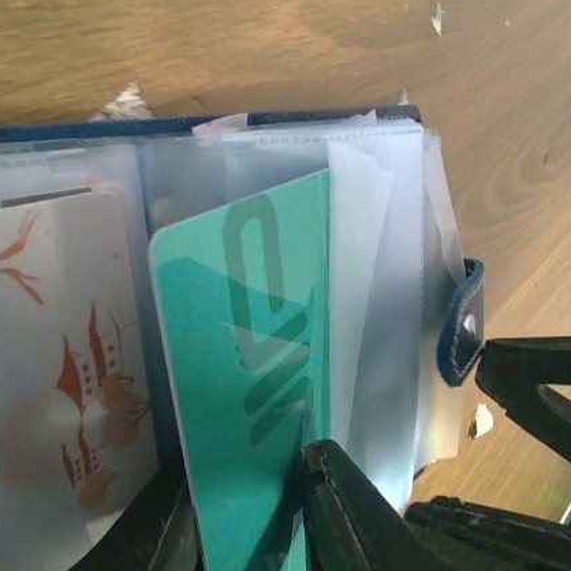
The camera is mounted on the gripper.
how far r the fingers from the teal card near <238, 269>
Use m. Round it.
around 0.04 metres

